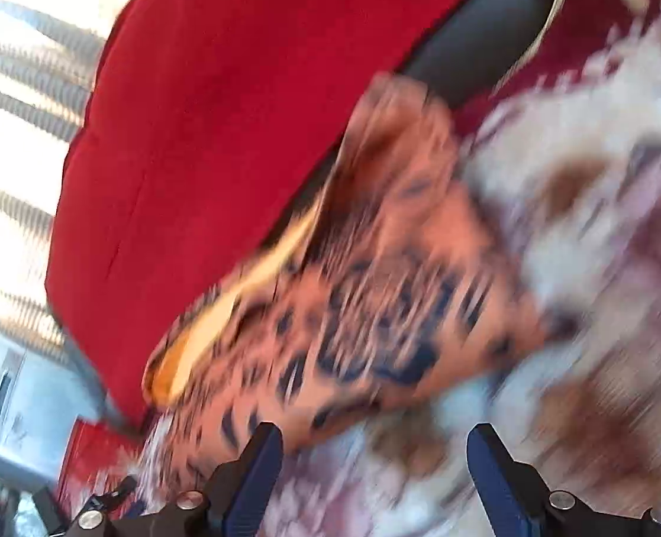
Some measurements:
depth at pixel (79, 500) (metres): 0.602
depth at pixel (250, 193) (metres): 0.498
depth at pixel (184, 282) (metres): 0.617
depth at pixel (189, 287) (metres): 0.618
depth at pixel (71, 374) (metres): 1.228
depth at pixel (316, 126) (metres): 0.423
